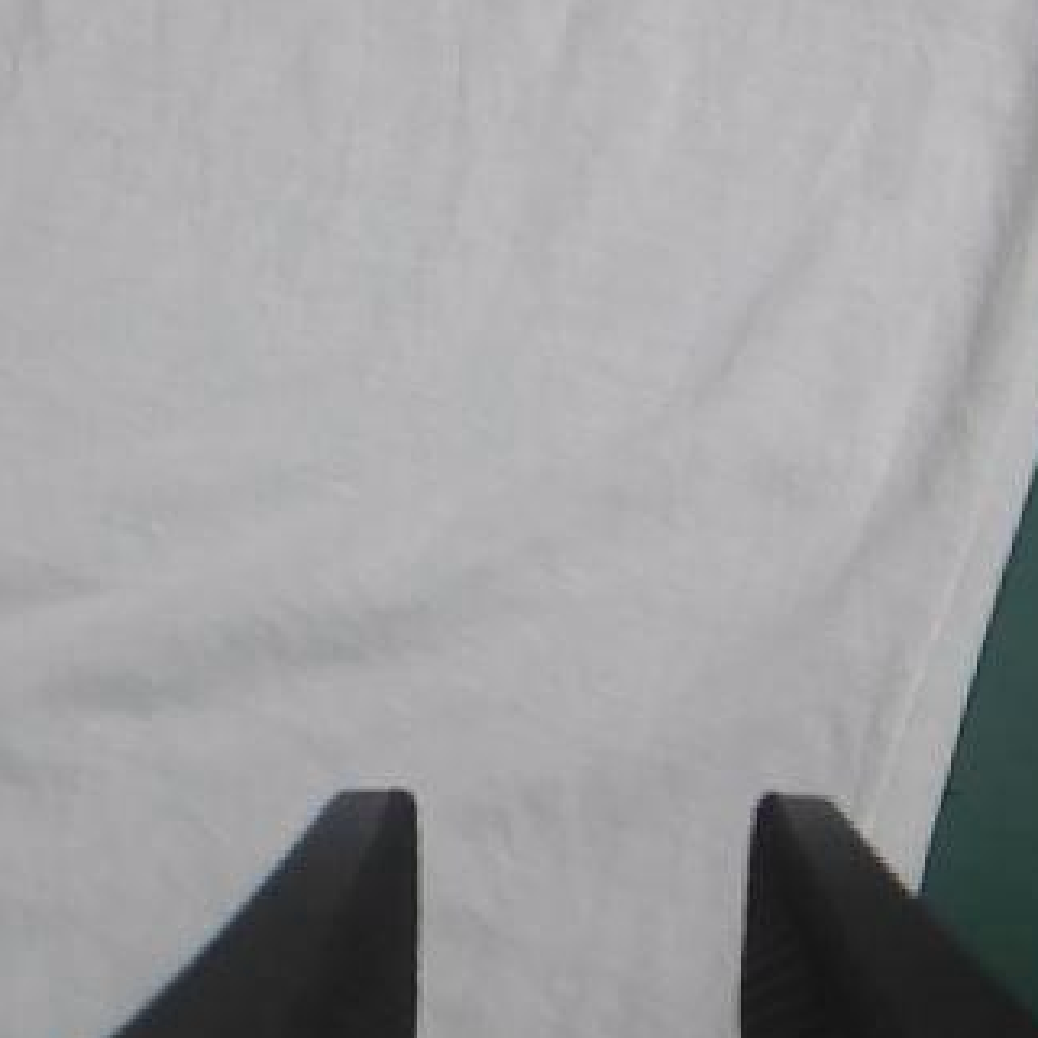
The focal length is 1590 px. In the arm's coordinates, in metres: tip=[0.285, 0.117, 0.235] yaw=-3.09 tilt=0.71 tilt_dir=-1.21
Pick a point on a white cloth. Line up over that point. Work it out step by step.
White cloth: at (224, 305)
Going straight down, the gripper lands at: (792, 960)
Error right in the image ≈ -0.112 m
Error up in the image ≈ 0.126 m
Image right, in the arm's axes = (cos(yaw), sin(yaw)) = (cos(-3.09), sin(-3.09)) = (-0.999, -0.052)
Image up, in the arm's axes = (-sin(yaw), cos(yaw)) = (0.052, -0.999)
Move = error right × image right + error up × image up = -0.112 × (-0.999, -0.052) + 0.126 × (0.052, -0.999) = (0.118, -0.120) m
Target = tip + move = (0.285, 0.117) + (0.118, -0.120) = (0.403, -0.003) m
Length of the move = √(0.118² + (-0.120)²) = 0.168 m
Already lined up (within 0.02 m)? 0.168 ≥ 0.02, so no
